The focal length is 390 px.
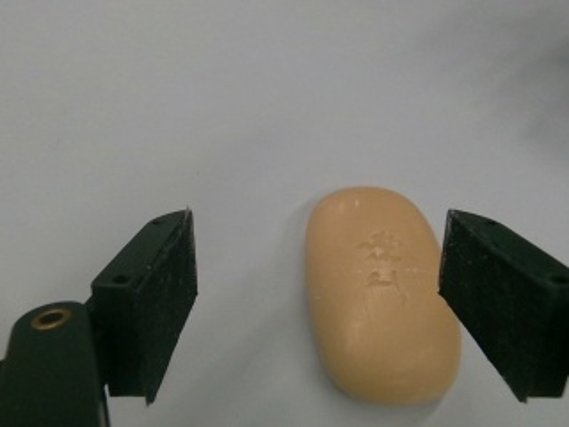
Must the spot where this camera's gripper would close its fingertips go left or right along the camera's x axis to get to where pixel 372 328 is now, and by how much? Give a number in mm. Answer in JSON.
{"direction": "right", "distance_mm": 23}

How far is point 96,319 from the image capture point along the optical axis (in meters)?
0.067

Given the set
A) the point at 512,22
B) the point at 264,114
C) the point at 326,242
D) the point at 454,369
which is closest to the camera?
the point at 454,369

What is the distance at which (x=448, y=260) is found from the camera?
96 mm

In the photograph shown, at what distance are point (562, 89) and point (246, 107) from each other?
0.209 metres

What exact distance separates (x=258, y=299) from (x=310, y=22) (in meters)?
0.220

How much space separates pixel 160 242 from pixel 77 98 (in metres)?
0.194

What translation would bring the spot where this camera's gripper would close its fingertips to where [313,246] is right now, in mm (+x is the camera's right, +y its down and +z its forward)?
(5, 6, 47)

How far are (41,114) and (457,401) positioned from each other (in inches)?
10.04

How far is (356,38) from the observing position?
27.9 centimetres

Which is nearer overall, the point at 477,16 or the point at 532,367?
the point at 532,367

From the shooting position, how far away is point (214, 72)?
0.250m

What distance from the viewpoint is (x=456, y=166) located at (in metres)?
0.214

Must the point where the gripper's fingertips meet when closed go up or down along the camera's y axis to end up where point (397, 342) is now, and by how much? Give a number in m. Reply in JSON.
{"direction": "down", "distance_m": 0.037}

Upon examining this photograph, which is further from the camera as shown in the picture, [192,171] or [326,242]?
[192,171]

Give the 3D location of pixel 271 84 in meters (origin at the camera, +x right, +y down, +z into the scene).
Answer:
(-0.009, -0.082, 0.245)

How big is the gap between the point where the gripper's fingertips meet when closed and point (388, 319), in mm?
48

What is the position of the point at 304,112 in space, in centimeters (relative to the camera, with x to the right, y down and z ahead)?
(1.2, -6.0, 23.2)

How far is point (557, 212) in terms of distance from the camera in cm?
19.8

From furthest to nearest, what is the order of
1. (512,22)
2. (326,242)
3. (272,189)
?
(512,22) > (272,189) > (326,242)

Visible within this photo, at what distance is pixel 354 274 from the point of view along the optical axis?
0.480ft

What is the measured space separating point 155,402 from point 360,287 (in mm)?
87

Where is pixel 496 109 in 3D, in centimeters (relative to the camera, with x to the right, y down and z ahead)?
(13.2, -6.5, 24.2)

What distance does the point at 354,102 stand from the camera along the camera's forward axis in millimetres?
239

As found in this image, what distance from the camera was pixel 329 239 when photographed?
159 millimetres

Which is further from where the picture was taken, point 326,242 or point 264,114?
point 264,114

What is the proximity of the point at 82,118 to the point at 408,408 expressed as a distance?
0.725ft
